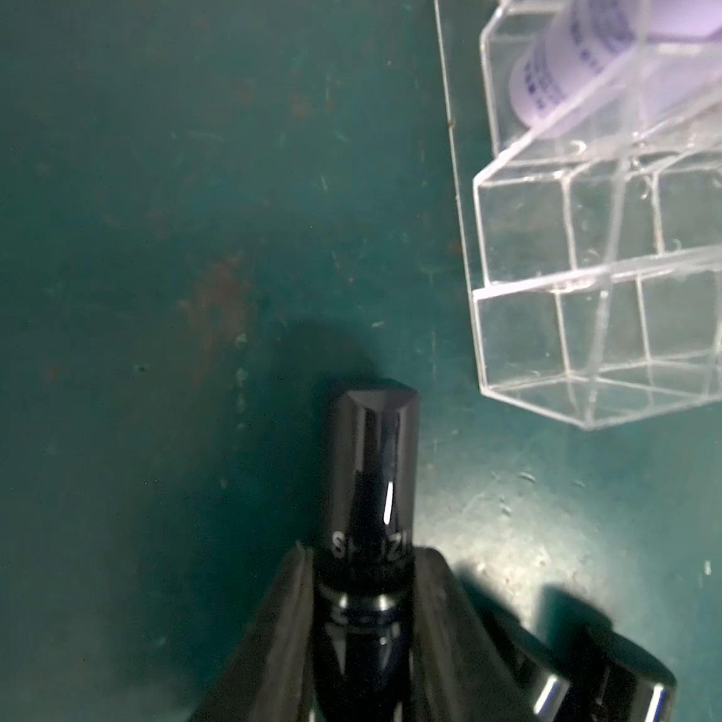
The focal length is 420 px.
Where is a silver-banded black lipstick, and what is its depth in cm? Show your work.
Pixel: (365, 550)
Edges: (316, 550), (412, 553)
Size in pixels = sqrt((412 - 316)^2 + (553 - 550)^2) = 96 px
Real size ≈ 1.9 cm
Distance from the camera = focal length * real size / size in pixels = 420 * 1.9 / 96 = 8.3 cm
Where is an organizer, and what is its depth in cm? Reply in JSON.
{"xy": [662, 223], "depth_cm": 11.3}
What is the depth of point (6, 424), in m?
0.081
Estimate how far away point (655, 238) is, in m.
0.112
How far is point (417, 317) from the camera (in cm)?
9.8
